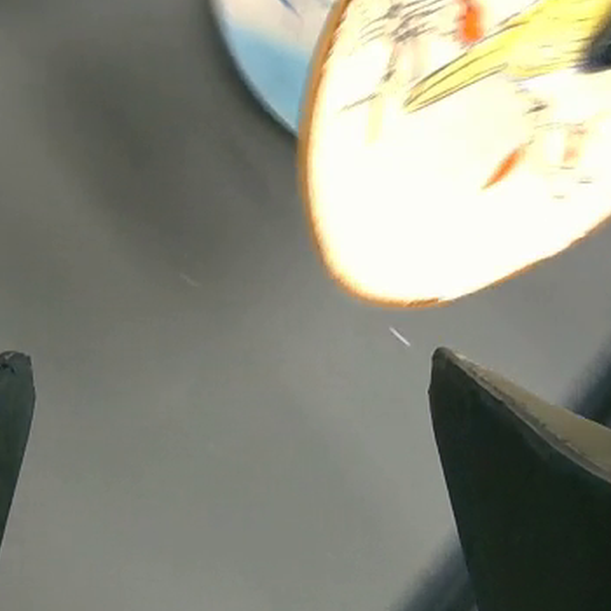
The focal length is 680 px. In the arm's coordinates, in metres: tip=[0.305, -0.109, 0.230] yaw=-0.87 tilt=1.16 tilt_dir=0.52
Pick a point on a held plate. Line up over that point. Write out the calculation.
Held plate: at (494, 88)
Going straight down, the gripper lands at: (75, 418)
Offset right in the picture ~ 0.110 m
Offset up in the picture ~ 0.105 m
Picture right, in the arm's axes = (cos(yaw), sin(yaw)) = (cos(-0.87), sin(-0.87)) = (0.645, -0.764)
Picture up, in the arm's axes = (-sin(yaw), cos(yaw)) = (0.764, 0.645)
Move = offset right * picture right + offset up * picture up = 0.110 * (0.645, -0.764) + 0.105 * (0.764, 0.645) = (0.151, -0.016) m
New position = tip + move = (0.305, -0.109) + (0.151, -0.016) = (0.456, -0.125) m
Distance to move = sqrt(0.151**2 + (-0.016)**2) = 0.152 m
Lined up to begin with (within 0.02 m)? 0.152 >= 0.02, so no
